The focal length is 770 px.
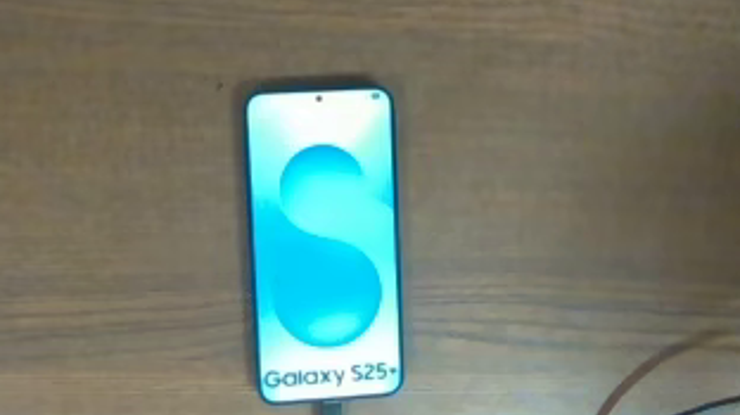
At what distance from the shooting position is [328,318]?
0.39 meters

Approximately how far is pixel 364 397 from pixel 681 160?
0.709ft

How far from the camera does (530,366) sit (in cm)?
42.9

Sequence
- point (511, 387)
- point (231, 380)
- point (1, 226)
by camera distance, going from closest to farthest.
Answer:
point (1, 226)
point (231, 380)
point (511, 387)

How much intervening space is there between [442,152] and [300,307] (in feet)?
0.36

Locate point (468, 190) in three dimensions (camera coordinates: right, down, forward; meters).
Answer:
(0.050, -0.009, 0.414)

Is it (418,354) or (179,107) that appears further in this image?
(418,354)

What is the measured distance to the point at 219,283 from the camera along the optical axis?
0.39 meters

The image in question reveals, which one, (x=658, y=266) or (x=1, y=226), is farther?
(x=658, y=266)

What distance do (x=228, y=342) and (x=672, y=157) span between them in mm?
259

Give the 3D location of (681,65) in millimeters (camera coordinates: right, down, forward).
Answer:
(167, -77, 438)

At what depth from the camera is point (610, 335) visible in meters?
0.44

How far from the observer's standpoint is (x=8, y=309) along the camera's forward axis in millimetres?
364

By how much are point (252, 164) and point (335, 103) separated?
0.05 meters

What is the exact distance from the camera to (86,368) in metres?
0.38

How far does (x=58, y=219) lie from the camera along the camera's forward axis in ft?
1.20

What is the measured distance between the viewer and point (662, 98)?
0.44 meters

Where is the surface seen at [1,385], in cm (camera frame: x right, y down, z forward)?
(-18.4, 8.9, 36.5)

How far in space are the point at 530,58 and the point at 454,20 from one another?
0.05 m

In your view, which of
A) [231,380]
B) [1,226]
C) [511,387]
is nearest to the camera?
[1,226]

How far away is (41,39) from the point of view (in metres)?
0.36

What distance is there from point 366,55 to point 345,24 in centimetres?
1.9
